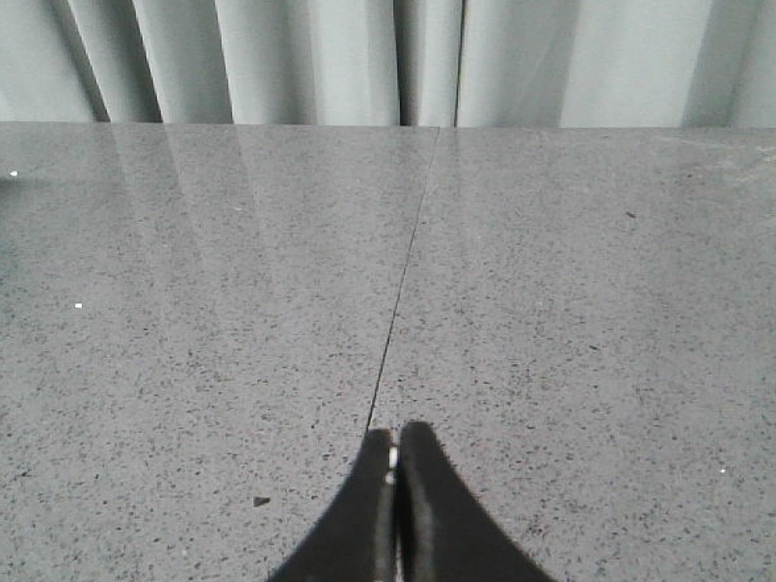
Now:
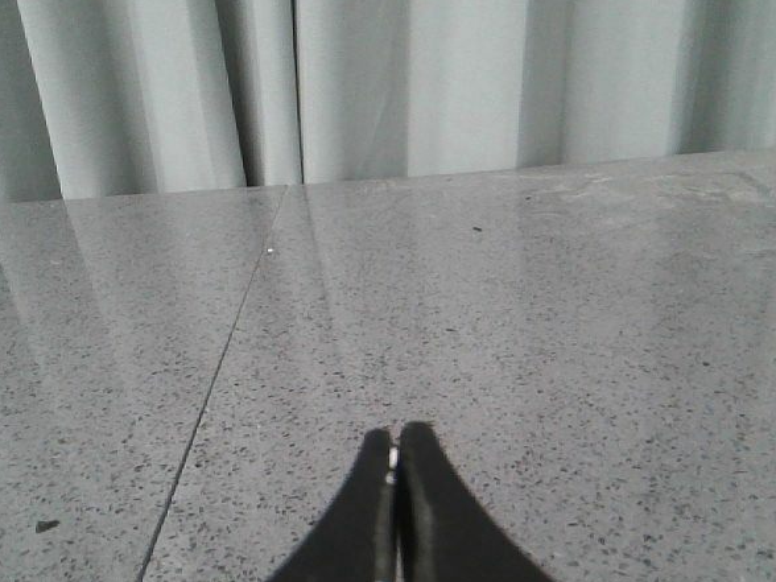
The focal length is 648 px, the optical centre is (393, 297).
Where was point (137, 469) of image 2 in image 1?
[325, 457]
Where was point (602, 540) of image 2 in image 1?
out of view
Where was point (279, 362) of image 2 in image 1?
[435, 360]
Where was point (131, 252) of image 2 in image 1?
[300, 204]
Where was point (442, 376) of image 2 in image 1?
[583, 404]
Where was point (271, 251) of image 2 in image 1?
[426, 219]
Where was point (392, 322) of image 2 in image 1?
[539, 329]
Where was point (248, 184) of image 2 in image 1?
[402, 121]
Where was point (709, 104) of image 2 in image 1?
out of view
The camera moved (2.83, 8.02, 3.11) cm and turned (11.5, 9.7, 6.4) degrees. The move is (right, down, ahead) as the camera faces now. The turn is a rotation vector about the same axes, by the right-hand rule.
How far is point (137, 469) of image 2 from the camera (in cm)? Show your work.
Match in image 1: (325, 457)
Lens distortion: small
Corrected for the turn = (325, 457) rotated by (-11.5, -9.7, -6.4) degrees = (229, 626)
Disparity in y = 626 − 469 = 157 px
Pixels from centre = 626 − 297 = 329 px
Depth = (focal length × move down − pixels from centre × move ahead) ÷ disparity = (648 × 8.02 − 329 × 3.11) ÷ 157 = (5196.96 − 1023.19) ÷ 157 = 4173.77 ÷ 157 = 26.6 cm
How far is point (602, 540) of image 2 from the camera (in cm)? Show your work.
Match in image 1: out of view, so can't triangulate
Estimated depth ≈ 21.5 cm
